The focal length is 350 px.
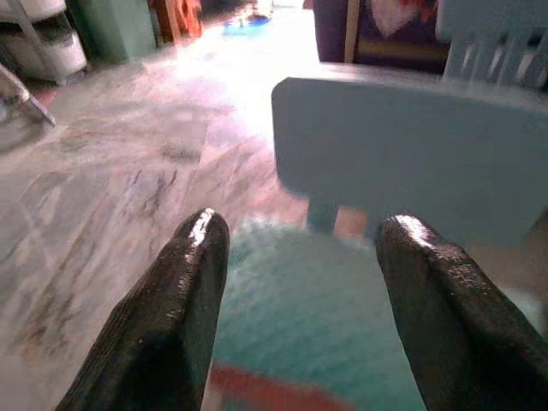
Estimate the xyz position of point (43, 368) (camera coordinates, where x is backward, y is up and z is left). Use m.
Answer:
(-0.843, -0.395, 0.548)

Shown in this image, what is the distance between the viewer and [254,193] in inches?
49.25

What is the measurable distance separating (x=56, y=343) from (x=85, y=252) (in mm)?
292

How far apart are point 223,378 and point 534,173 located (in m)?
0.442

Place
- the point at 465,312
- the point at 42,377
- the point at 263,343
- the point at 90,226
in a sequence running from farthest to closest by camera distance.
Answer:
1. the point at 90,226
2. the point at 42,377
3. the point at 263,343
4. the point at 465,312

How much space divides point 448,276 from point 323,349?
0.340 meters

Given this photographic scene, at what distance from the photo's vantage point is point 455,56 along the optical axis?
3.435 ft

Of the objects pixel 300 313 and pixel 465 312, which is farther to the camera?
pixel 300 313

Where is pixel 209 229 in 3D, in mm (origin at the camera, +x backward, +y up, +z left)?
(-86, -7, 16)

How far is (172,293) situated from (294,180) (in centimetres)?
47.3

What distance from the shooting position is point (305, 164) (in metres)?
0.511

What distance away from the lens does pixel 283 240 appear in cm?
49.9

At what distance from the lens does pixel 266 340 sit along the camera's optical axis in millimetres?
397

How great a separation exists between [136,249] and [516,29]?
129.8 cm

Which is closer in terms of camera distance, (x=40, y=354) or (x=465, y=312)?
(x=465, y=312)

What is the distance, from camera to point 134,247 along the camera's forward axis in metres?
1.096

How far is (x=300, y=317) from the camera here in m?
0.400

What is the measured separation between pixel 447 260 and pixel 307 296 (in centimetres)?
35.9

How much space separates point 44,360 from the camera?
2.804 feet

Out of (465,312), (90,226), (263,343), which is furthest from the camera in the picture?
(90,226)

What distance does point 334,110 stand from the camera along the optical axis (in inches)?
17.97

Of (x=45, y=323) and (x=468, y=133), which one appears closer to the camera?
(x=468, y=133)

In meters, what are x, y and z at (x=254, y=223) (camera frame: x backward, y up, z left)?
(-0.550, -0.031, 0.028)
